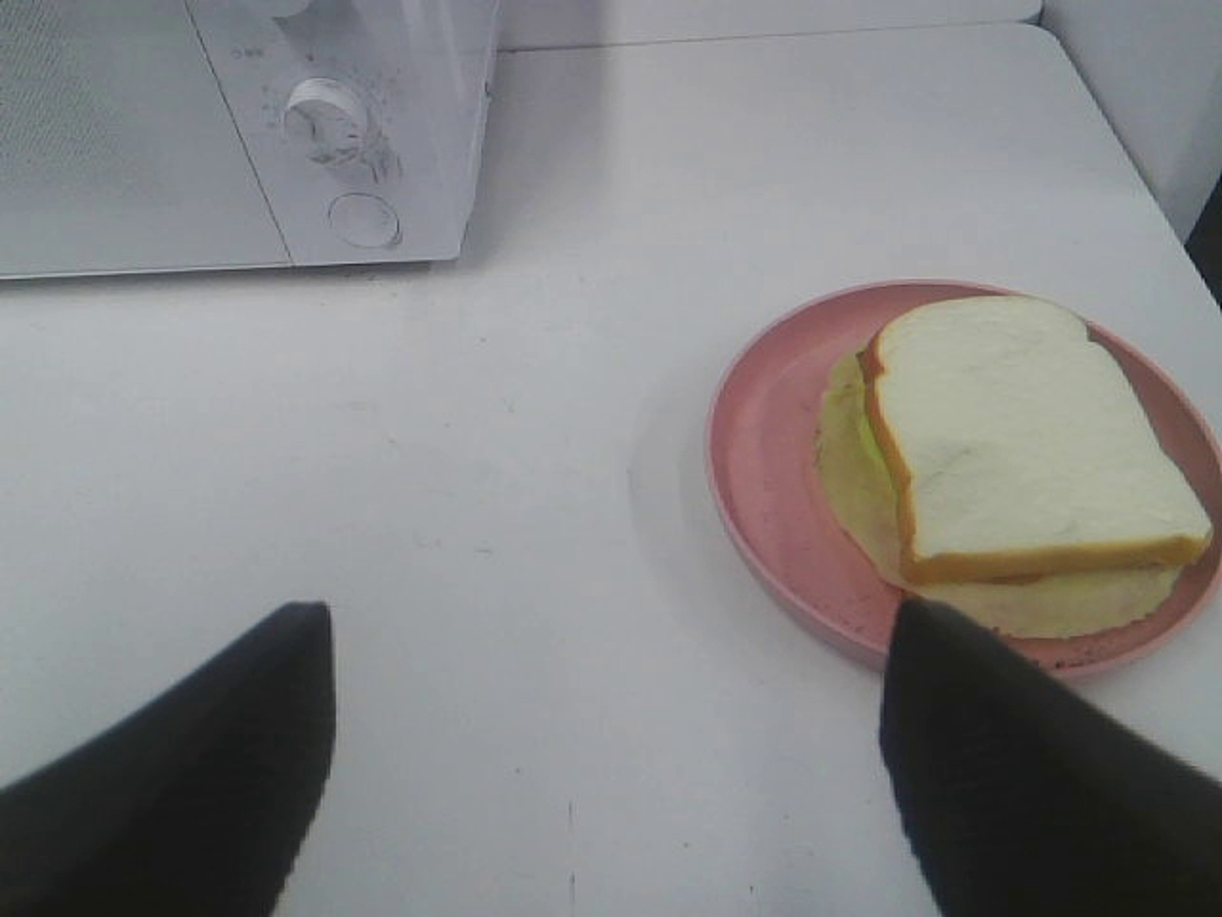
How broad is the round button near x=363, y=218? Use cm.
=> 3.5 cm
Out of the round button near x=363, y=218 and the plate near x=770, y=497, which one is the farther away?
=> the round button
